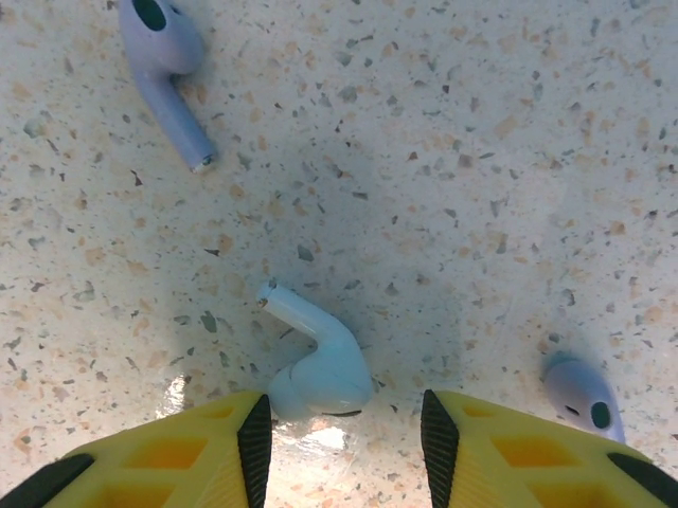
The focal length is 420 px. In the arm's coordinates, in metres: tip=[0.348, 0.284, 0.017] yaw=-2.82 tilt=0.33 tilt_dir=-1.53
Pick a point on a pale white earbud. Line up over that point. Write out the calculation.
Pale white earbud: at (328, 381)
Going straight down, the gripper lands at: (346, 412)
Error right in the picture: about -0.004 m
Error up in the picture: about 0.010 m
Picture right, in the arm's axes = (cos(yaw), sin(yaw)) = (cos(-2.82), sin(-2.82)) = (-0.949, -0.316)
Picture up, in the arm's axes = (-sin(yaw), cos(yaw)) = (0.316, -0.949)
Move = error right * picture right + error up * picture up = -0.004 * (-0.949, -0.316) + 0.010 * (0.316, -0.949) = (0.007, -0.008) m
New position = tip + move = (0.348, 0.284) + (0.007, -0.008) = (0.355, 0.276) m
Distance to move = sqrt(0.007^2 + (-0.008)^2) = 0.011 m
Lined up before the move (within 0.02 m)? 0.011 < 0.02, so yes
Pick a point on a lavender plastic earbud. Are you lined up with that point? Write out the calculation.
Lavender plastic earbud: at (577, 391)
Going straight down, the gripper lands at: (346, 412)
Error right in the picture: about 0.050 m
Error up in the picture: about 0.005 m
Picture right, in the arm's axes = (cos(yaw), sin(yaw)) = (cos(-2.82), sin(-2.82)) = (-0.949, -0.316)
Picture up, in the arm's axes = (-sin(yaw), cos(yaw)) = (0.316, -0.949)
Move = error right * picture right + error up * picture up = 0.050 * (-0.949, -0.316) + 0.005 * (0.316, -0.949) = (-0.046, -0.021) m
New position = tip + move = (0.348, 0.284) + (-0.046, -0.021) = (0.302, 0.263) m
Distance to move = sqrt((-0.046)^2 + (-0.021)^2) = 0.051 m
Lined up (within 0.02 m)? 0.051 >= 0.02, so no
